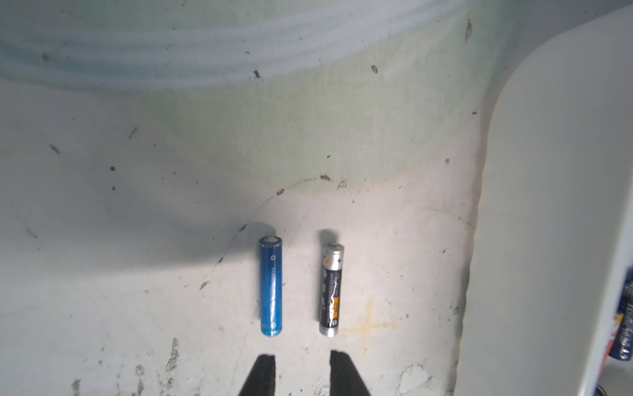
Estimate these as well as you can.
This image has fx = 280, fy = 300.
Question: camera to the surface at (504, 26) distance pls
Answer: 12.8 cm

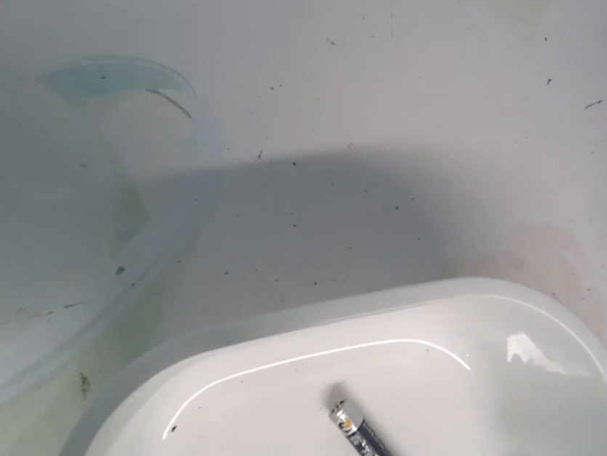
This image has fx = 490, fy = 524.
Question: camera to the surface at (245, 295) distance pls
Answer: 18.7 cm

